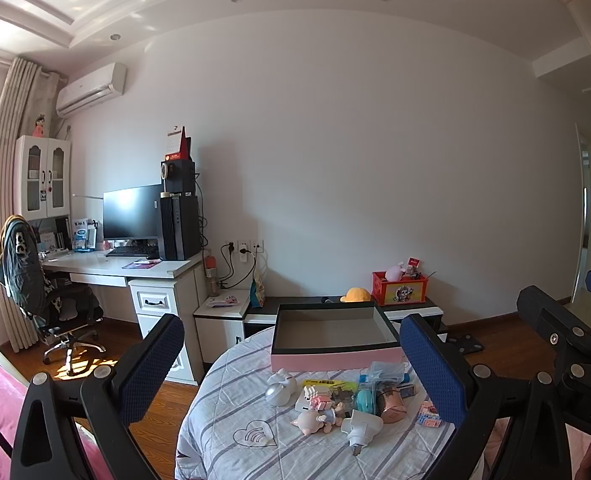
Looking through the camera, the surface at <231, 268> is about 170 cm away.
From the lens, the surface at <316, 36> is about 149 cm away.
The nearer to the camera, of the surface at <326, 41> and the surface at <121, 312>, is the surface at <326, 41>.
